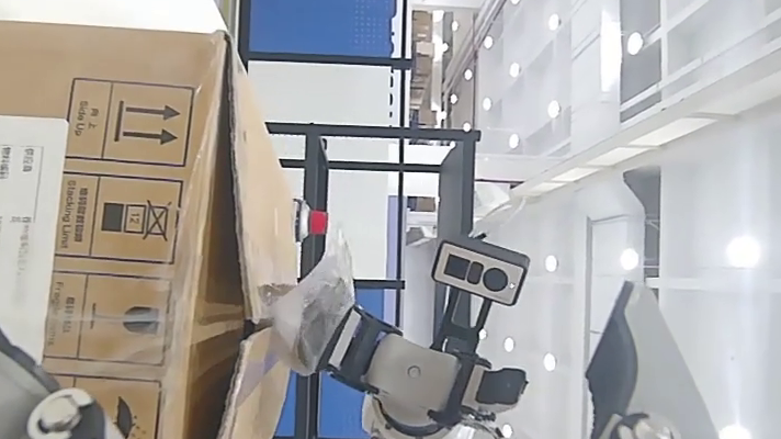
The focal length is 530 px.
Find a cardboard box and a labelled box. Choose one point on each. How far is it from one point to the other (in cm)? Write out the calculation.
Cardboard box: pixel (97, 177), depth ≈ 19.2 cm
Labelled box: pixel (116, 121), depth ≈ 19.5 cm
Difference in the image plane ≈ 2.2 cm
Depth difference = 19.5 − 19.2 = 0.3 cm
Total distance = √(difference in the image plane² + depth difference²) = √(2.2² + 0.3²) = 2.2 cm
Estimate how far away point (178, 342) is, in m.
0.187
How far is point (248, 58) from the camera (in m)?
3.260
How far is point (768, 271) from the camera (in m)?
4.142
